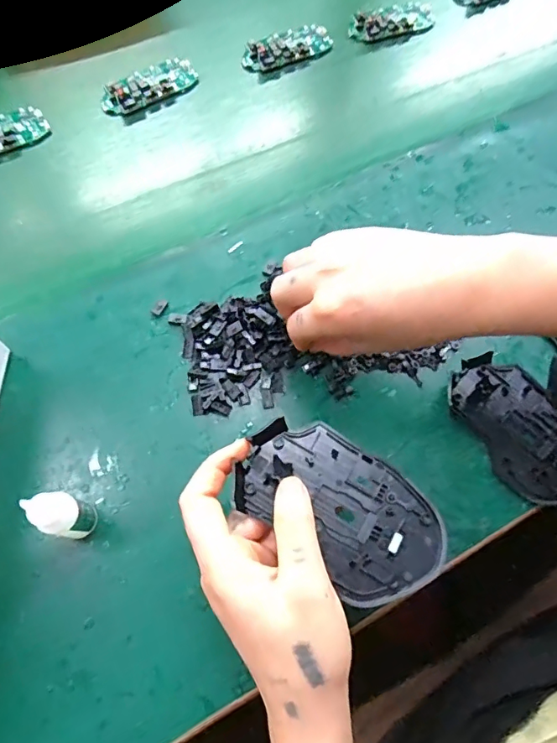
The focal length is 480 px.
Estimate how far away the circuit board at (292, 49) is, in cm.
49.9
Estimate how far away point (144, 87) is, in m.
0.465
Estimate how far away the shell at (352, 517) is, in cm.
26.1
